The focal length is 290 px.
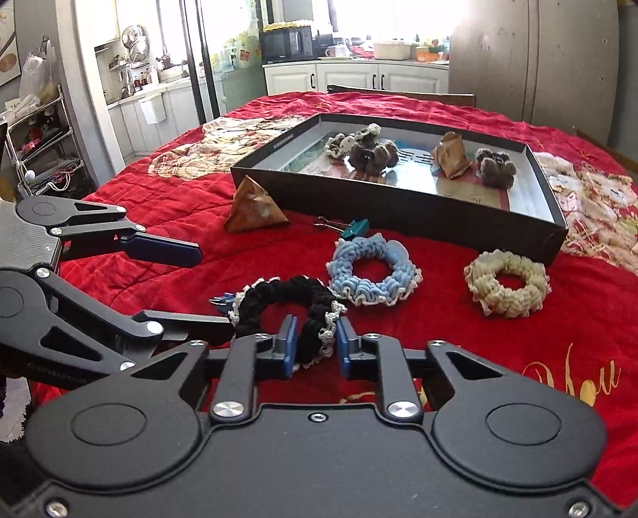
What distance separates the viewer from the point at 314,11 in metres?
1.818

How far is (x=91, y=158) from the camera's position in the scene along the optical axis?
1113 millimetres

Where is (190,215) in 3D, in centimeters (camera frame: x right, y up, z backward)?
(-14.0, 3.8, -30.6)

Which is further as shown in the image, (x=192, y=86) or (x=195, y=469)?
(x=192, y=86)

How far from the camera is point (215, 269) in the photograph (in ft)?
0.761

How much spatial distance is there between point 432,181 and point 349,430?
0.305m

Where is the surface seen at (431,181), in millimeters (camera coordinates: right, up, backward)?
(127, 77, -307)

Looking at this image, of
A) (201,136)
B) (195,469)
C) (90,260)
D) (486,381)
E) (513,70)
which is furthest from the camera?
(513,70)

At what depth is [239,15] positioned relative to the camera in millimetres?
1723

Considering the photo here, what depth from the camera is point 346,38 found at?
179.7cm

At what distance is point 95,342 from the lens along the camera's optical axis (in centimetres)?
8.9

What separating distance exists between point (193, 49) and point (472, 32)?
1655 millimetres

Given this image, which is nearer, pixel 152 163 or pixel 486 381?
pixel 486 381

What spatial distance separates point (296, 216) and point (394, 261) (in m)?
0.113

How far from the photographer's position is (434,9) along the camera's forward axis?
4.876ft

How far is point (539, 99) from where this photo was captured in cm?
97.8

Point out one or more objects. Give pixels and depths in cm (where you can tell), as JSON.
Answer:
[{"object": "teal binder clip", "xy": [355, 228], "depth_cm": 24.8}, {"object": "cream-trimmed scrunchie", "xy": [351, 144], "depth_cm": 33.7}, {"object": "light blue scrunchie", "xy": [373, 275]}, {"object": "cream scrunchie", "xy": [507, 283]}, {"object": "brown paper-wrapped pyramid", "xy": [255, 207], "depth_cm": 25.6}, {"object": "black tray", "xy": [399, 201], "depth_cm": 23.2}]

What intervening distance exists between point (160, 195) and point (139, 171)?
13.4cm
